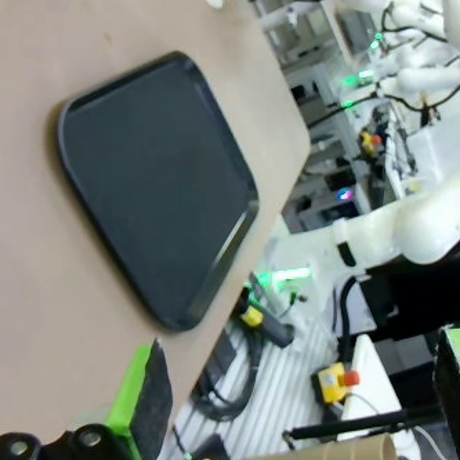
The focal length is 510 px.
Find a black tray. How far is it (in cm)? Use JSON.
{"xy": [158, 171], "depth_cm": 56.4}
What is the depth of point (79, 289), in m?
0.400
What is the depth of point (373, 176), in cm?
257.0
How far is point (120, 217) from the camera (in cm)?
47.9
